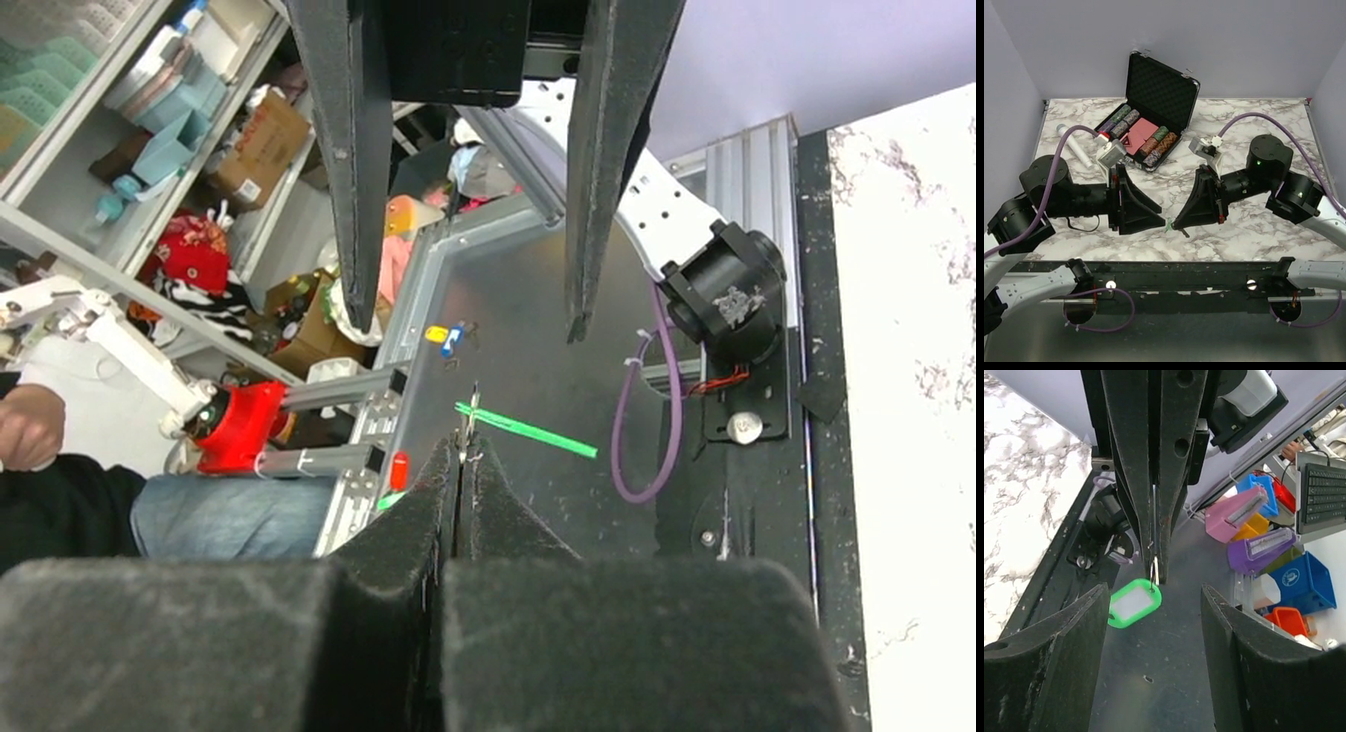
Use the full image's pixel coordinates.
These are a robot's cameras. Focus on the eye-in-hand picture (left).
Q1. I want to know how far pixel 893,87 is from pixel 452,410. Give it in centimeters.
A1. It's about 59.5 centimeters.

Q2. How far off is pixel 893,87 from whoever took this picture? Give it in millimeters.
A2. That's 608 millimeters.

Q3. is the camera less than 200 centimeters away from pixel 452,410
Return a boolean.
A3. true

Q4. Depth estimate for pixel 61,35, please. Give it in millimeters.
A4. It's about 1791 millimeters away.

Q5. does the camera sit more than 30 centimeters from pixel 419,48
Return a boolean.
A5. false

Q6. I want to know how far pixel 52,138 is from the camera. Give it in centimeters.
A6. Maybe 161.6 centimeters.

